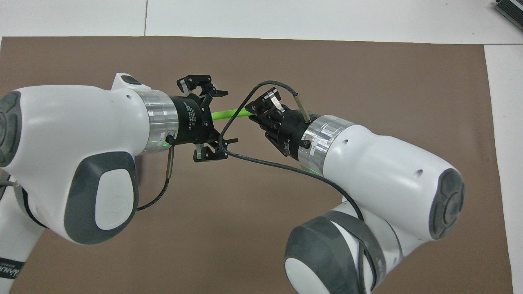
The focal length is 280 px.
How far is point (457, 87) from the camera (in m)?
0.92
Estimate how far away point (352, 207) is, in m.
0.33
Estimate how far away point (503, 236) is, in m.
0.85
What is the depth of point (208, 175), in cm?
86.4
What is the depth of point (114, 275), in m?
0.82
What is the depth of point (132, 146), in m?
0.34
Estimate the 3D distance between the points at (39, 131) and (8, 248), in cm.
19.4
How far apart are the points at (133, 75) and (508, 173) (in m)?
1.23
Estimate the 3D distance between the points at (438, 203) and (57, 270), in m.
0.99
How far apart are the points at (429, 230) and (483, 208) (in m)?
0.80
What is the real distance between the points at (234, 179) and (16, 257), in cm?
56.1
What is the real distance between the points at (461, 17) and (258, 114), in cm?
91.4
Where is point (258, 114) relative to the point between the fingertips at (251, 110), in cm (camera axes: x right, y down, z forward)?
1.3, 1.3, -5.3
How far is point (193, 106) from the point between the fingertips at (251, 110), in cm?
13.9
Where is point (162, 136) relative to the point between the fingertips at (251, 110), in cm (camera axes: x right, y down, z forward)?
-11.2, 5.5, -16.8
